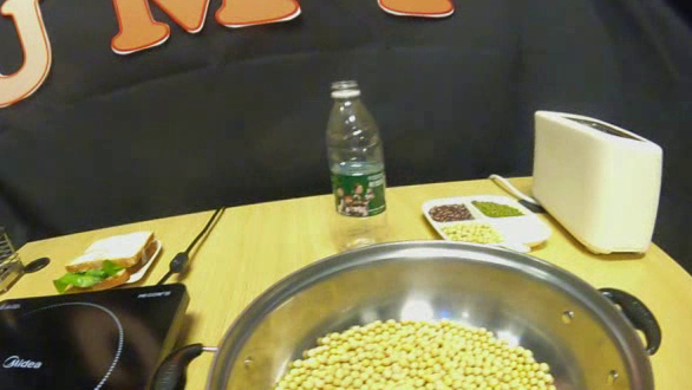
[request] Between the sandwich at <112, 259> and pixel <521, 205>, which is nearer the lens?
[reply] the sandwich at <112, 259>
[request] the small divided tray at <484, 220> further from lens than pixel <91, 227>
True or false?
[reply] false
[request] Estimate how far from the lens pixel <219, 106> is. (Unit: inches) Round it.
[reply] approximately 27in
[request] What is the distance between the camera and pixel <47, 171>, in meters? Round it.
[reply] approximately 0.66m
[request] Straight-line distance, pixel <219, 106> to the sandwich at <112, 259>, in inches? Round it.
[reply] approximately 16in
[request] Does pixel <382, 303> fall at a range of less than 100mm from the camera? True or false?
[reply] false
